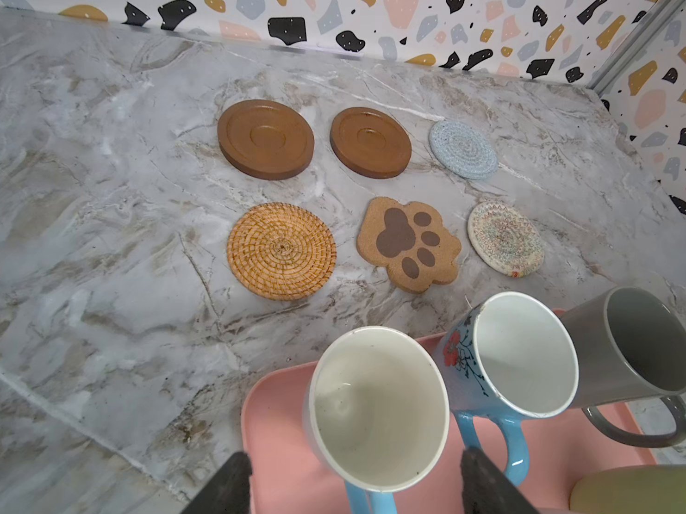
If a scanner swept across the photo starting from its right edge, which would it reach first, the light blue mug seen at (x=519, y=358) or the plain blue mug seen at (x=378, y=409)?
the light blue mug

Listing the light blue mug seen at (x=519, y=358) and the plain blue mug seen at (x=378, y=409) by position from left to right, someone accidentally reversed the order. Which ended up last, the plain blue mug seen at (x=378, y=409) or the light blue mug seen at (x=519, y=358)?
the plain blue mug

